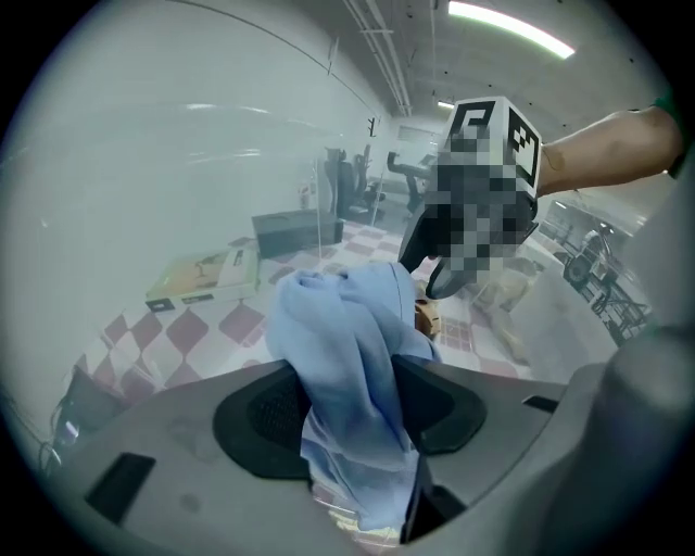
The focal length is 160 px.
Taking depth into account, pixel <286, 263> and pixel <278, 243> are 5.7 cm apart.
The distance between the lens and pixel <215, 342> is 20.5 cm.
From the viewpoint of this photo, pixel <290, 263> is 39.0 cm away.
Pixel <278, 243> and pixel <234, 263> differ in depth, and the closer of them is pixel <234, 263>.
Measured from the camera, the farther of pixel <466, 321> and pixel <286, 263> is pixel <286, 263>.
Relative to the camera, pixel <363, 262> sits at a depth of 43.1 cm.
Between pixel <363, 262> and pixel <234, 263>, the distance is 31.1 cm.
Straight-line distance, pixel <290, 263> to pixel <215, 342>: 23.9 cm.
